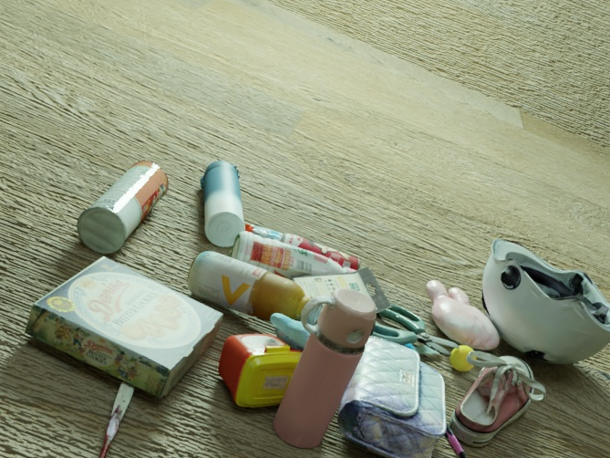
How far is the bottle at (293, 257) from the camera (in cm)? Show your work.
Opposite edges: (237, 237), (350, 272)
Real size parallel to the image plane ≈ 18.4 cm
Size in pixels = √((350 − 237)² + (272 − 237)²) = 118 px
Focal length ≈ 840 px
Depth = focal length × real size ÷ size in pixels = 840 × 18.4 ÷ 118 = 131.0 cm
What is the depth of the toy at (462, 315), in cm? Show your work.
Opposite edges: (426, 282), (491, 351)
Real size parallel to the image plane ≈ 15.6 cm
Size in pixels = √((491 − 426)² + (351 − 282)²) = 95 px
Depth = focal length × real size ÷ size in pixels = 840 × 15.6 ÷ 95 = 137.9 cm
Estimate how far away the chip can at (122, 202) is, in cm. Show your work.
Opposite edges: (85, 245), (161, 169)
Real size parallel to the image plane ≈ 16.3 cm
Size in pixels = √((161 − 85)² + (245 − 169)²) = 107 px
Depth = focal length × real size ÷ size in pixels = 840 × 16.3 ÷ 107 = 128.0 cm
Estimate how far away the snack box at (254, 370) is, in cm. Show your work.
Opposite edges: (219, 358), (300, 358)
Real size parallel to the image plane ≈ 9.9 cm
Size in pixels = 300 − 219 = 81 px
Depth = focal length × real size ÷ size in pixels = 840 × 9.9 ÷ 81 = 102.7 cm
